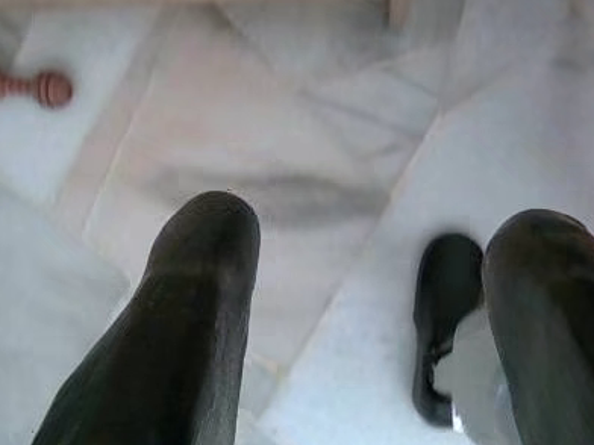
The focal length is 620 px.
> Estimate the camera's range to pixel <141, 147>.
67.2cm.
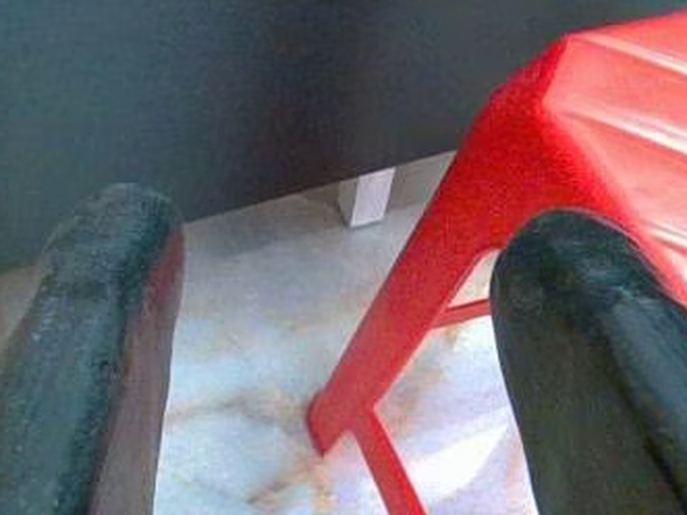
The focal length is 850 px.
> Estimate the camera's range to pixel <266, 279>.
81.1cm.
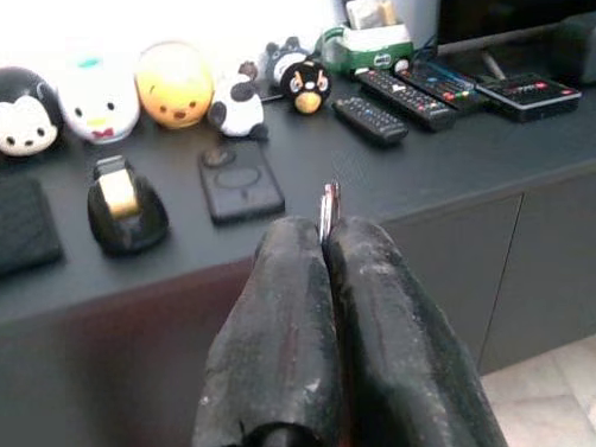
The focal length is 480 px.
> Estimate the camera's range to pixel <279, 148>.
59.0cm.
